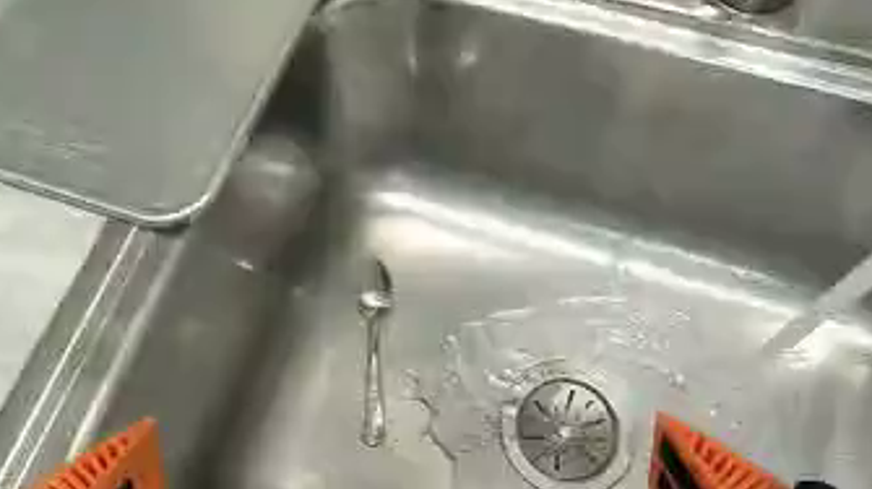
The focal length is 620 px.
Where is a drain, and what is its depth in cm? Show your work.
Position in the image: (566, 440)
Opposite edges: (514, 430), (618, 430)
Size in pixels = 618 - 514 = 104 px
Real size ≈ 8.5 cm
Depth = focal length * real size / size in pixels = 620 * 8.5 / 104 = 50.7 cm
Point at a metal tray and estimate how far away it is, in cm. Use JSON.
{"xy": [92, 55], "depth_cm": 38.8}
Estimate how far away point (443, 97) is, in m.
0.481
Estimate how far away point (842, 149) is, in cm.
40.8
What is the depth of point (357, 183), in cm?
54.8
